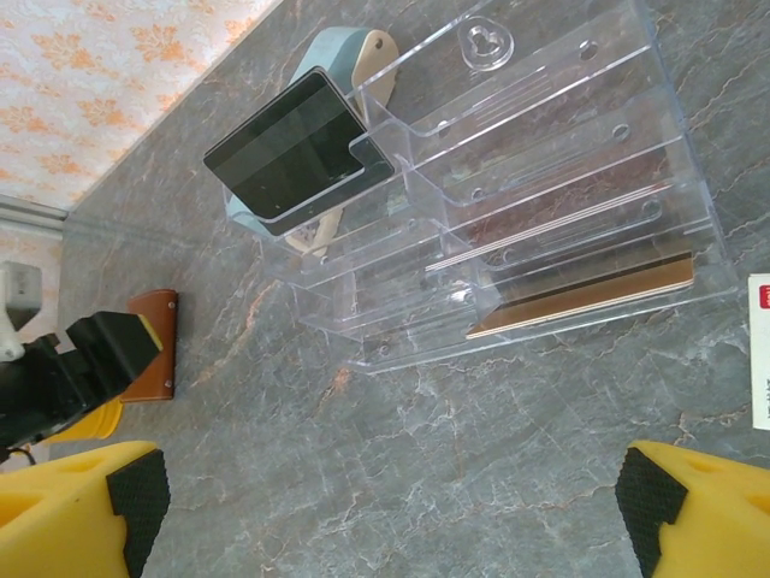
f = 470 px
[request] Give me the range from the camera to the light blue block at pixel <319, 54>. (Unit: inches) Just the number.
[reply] 11.5
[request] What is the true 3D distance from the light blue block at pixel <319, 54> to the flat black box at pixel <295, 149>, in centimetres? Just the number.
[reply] 11.2
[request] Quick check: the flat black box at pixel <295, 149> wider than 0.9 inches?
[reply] Yes
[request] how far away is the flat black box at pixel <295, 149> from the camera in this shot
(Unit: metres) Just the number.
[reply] 0.215
